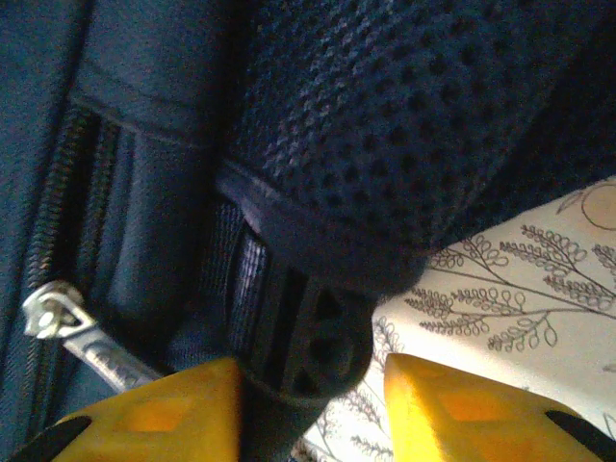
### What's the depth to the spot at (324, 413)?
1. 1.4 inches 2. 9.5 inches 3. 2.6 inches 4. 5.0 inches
4

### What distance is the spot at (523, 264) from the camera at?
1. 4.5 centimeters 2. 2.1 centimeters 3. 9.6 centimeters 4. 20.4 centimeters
3

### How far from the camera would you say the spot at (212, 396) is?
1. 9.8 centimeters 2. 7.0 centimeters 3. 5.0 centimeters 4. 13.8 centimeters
2

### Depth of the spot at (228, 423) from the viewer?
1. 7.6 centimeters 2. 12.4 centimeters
1

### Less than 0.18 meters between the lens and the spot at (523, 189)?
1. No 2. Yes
2

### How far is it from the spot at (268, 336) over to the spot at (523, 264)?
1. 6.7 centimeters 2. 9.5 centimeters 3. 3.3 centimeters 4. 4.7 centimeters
1

